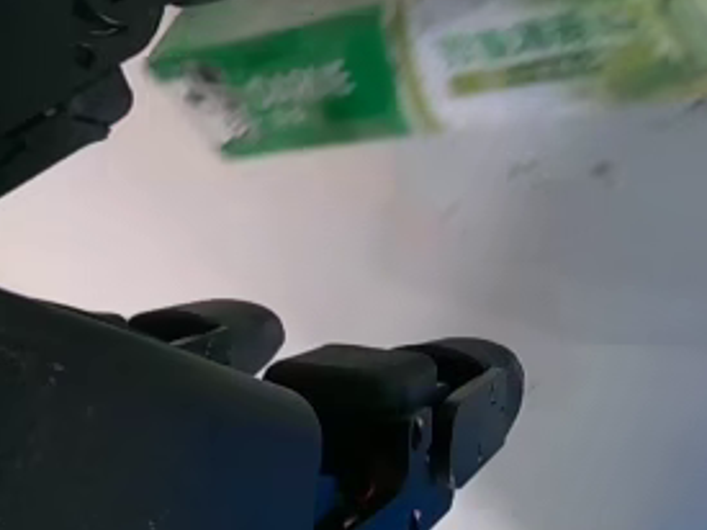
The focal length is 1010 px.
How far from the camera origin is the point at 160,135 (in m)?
0.285

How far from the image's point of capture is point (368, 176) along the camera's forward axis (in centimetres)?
26.6

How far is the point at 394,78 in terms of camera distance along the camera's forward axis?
0.202 meters

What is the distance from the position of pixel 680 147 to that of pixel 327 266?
0.354 ft

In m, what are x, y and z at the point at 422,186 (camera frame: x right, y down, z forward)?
(0.017, -0.020, 0.262)

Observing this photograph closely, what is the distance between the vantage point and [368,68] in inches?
7.96

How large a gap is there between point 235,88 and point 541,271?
0.096 meters

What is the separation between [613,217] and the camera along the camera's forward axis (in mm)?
247

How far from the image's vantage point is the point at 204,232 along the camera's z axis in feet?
1.004

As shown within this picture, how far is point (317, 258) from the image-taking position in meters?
0.295

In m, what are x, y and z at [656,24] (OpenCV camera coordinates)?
(0.049, -0.039, 0.166)

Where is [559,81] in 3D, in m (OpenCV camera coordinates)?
(0.037, -0.033, 0.184)

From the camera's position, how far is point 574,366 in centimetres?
28.9

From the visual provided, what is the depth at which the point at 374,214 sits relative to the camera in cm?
27.4

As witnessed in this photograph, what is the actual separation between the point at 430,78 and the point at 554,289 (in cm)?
9.2

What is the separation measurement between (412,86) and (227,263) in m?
0.127
